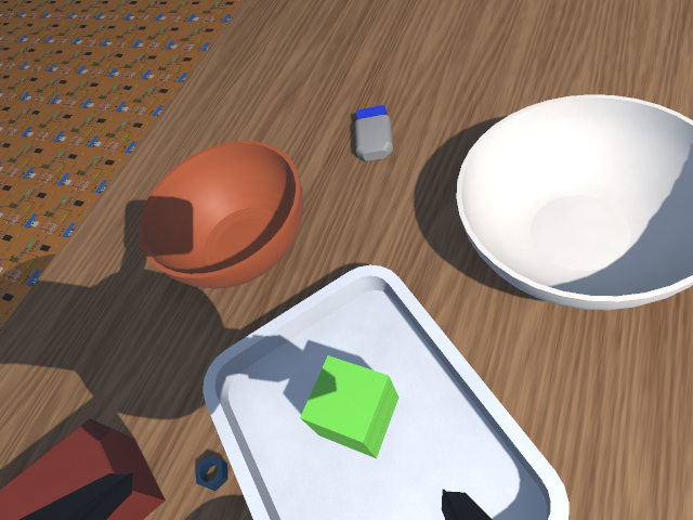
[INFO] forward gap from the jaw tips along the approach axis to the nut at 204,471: 15.7 cm
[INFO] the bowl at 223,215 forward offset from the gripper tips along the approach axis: 25.8 cm
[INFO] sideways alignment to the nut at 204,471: 6.7 cm to the left
